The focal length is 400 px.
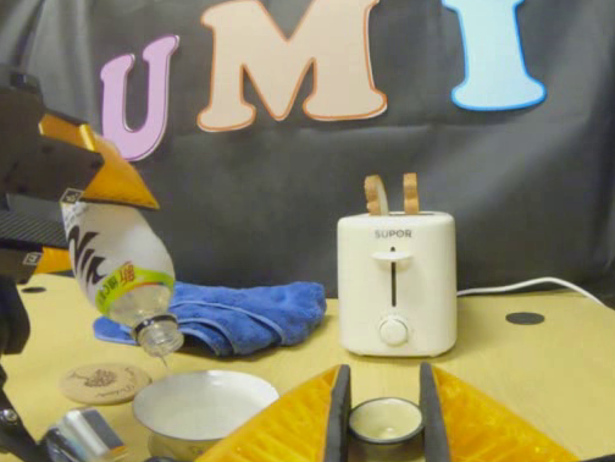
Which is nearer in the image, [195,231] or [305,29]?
[305,29]

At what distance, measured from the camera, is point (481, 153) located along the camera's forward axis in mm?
662

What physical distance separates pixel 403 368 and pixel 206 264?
60.5 cm

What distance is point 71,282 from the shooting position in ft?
2.88

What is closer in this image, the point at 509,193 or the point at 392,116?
the point at 509,193

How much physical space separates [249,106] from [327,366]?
2.050 feet

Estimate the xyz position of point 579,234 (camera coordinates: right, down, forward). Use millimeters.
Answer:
(509, 13, 607)

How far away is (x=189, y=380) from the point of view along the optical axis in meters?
0.27

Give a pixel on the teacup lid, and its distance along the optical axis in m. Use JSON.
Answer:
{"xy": [384, 428], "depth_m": 0.118}

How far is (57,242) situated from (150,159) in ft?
2.16

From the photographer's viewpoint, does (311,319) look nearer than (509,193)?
Yes

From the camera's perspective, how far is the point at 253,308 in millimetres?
499

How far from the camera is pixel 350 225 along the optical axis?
0.43m

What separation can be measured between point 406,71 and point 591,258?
0.56 metres

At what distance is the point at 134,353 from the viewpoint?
45.1cm

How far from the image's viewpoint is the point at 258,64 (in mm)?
783

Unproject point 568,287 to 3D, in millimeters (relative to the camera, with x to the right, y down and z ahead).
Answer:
(512, 139, 644)

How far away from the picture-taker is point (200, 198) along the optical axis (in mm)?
873
